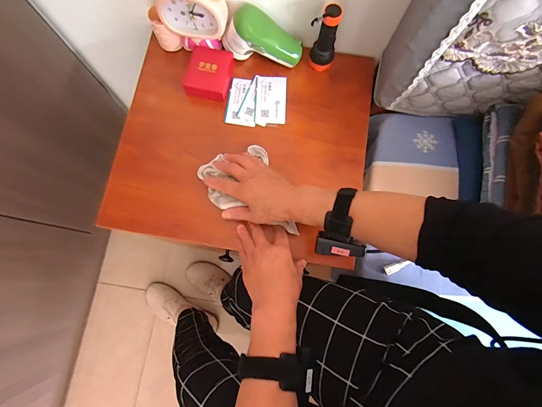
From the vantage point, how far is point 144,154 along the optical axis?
1.651 ft

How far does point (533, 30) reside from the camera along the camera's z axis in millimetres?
343

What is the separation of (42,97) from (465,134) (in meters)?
0.793

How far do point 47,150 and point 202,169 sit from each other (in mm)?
384

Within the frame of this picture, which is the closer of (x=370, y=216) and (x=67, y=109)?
(x=370, y=216)

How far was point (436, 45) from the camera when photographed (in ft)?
1.279

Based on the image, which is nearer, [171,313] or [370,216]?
[370,216]

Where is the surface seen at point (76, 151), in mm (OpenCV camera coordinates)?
(-452, -122, 698)

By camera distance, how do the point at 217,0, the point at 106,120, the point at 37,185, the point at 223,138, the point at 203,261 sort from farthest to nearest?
1. the point at 203,261
2. the point at 106,120
3. the point at 37,185
4. the point at 223,138
5. the point at 217,0

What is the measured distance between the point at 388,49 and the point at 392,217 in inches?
12.47

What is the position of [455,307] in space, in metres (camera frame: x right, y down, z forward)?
(0.260, 0.146, 0.420)

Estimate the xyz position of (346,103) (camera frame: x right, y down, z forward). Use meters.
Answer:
(0.133, -0.176, 0.528)

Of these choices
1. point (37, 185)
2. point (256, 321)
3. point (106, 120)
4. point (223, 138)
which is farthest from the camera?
point (106, 120)

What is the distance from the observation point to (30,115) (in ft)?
1.877

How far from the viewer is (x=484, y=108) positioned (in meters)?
0.500

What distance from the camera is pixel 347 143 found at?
50.9 centimetres

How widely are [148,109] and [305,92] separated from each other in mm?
276

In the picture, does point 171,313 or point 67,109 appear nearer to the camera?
point 67,109

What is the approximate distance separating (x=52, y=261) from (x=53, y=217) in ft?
0.349

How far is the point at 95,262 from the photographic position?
834mm

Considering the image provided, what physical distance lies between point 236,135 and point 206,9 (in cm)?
19.1

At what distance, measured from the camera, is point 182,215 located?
0.481 metres

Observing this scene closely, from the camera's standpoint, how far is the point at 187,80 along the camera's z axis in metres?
0.507
